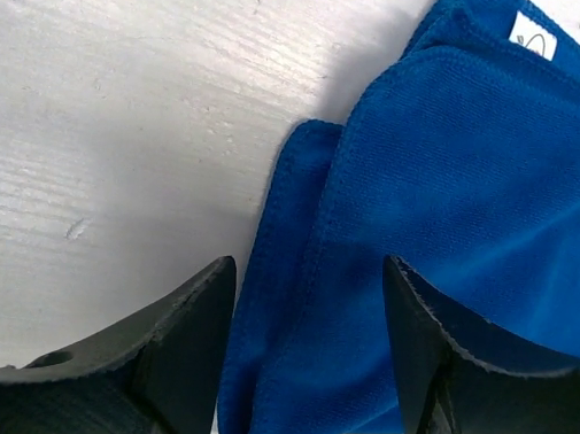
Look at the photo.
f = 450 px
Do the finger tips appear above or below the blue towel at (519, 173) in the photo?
Below
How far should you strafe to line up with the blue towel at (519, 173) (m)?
right: 0.08
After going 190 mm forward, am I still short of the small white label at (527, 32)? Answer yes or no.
No
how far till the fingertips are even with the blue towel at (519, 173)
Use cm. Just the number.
4
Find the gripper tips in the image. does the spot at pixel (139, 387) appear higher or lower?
Lower
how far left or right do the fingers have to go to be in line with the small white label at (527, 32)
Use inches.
right: 3
